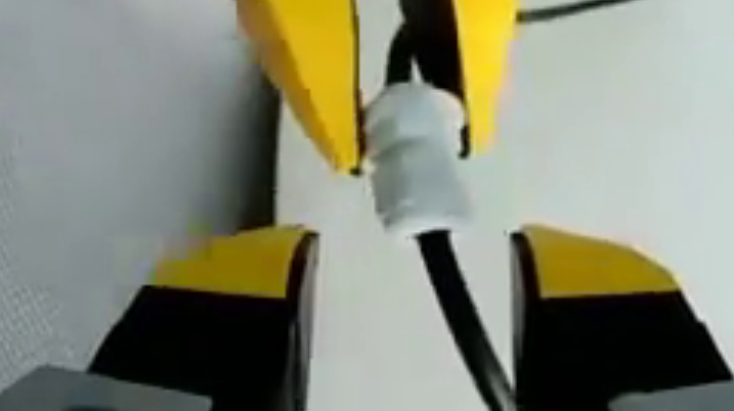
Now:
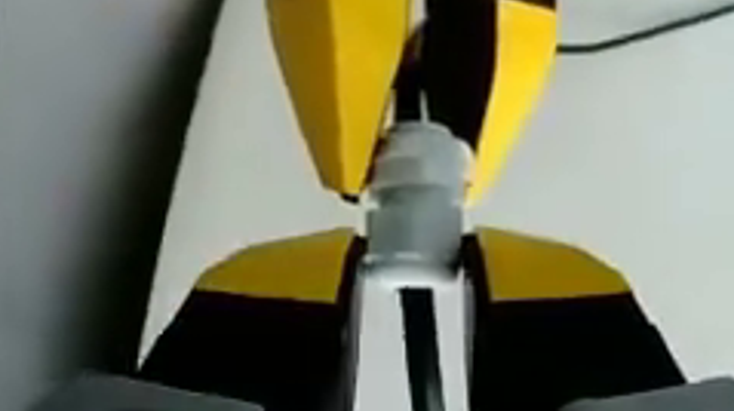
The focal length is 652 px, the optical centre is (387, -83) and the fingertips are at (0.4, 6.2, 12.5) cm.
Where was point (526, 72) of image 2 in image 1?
[488, 9]
